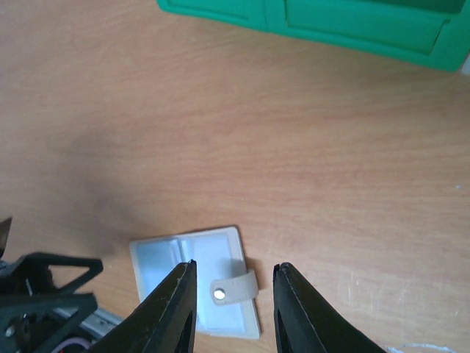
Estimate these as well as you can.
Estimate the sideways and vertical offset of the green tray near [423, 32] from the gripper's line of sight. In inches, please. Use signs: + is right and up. +4, +3
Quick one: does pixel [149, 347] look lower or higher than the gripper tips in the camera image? lower
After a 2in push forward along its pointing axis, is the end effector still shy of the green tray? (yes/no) yes
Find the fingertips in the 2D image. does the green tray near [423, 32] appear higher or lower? higher
